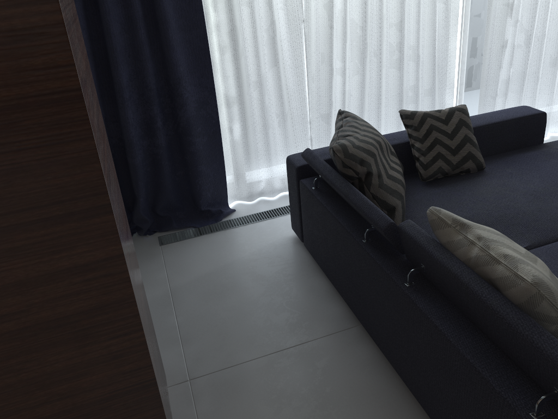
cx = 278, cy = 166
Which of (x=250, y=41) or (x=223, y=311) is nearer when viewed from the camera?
(x=223, y=311)

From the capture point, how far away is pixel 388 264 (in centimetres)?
175

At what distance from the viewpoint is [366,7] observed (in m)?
2.94

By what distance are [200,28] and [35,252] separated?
1.81 meters

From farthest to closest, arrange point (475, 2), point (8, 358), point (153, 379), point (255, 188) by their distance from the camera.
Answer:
point (475, 2) > point (255, 188) > point (153, 379) > point (8, 358)

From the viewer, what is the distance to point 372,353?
6.40ft

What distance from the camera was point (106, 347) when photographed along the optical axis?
127 centimetres

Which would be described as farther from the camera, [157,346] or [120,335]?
[157,346]

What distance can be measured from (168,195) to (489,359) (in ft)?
6.80

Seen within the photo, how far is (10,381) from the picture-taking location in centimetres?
121

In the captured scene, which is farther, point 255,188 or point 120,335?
point 255,188

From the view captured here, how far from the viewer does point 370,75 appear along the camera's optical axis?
10.5ft

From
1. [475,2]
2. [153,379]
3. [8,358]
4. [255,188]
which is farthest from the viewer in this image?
[475,2]

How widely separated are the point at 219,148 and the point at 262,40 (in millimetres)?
704

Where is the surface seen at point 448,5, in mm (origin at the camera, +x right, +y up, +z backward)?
(1108, 1055, -3152)

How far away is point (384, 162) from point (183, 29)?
1308mm

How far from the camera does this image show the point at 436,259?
1.51 m

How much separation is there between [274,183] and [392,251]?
4.81 feet

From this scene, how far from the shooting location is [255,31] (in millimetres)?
2798

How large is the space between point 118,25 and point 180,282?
1.37 metres

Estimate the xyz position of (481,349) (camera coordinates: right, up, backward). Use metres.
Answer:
(0.57, -0.52, -1.36)

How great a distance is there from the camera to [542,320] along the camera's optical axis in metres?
1.29

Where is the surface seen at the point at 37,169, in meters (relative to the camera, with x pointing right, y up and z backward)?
(-0.53, -0.01, -1.05)
